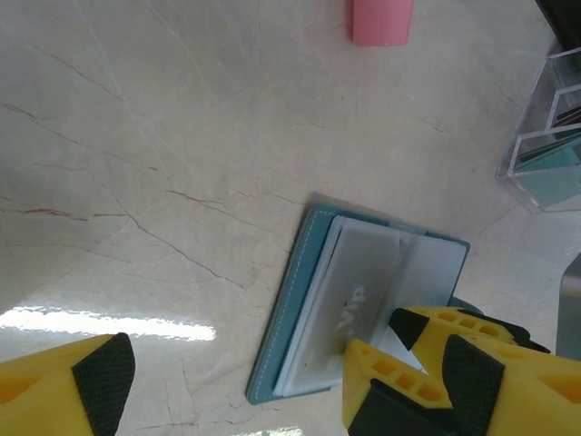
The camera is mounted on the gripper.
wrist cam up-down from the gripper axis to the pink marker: 8.1 centimetres up
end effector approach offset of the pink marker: 8.5 centimetres
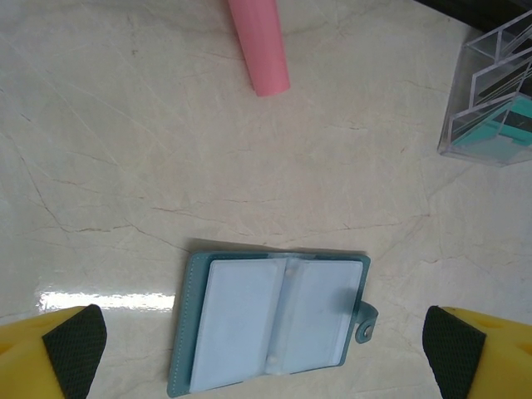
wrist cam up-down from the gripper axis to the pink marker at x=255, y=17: 8.5 centimetres up
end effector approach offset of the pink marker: 13.3 centimetres
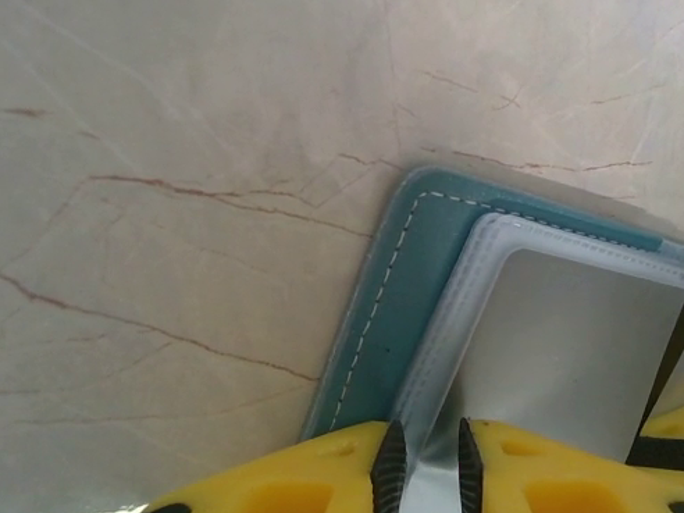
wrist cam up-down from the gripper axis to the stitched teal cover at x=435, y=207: 4.2 centimetres up
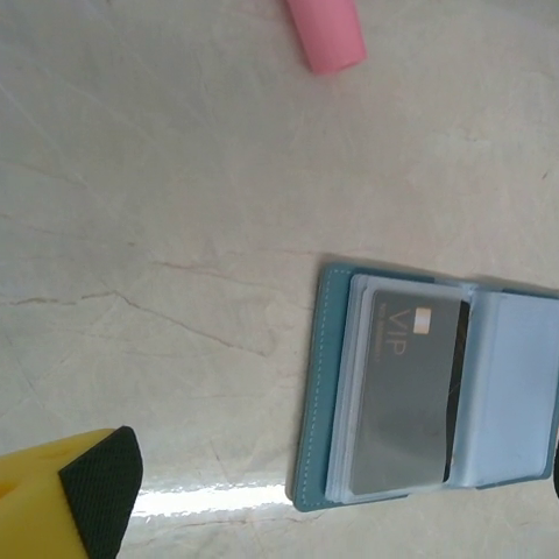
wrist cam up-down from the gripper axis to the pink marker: 8.3 centimetres up
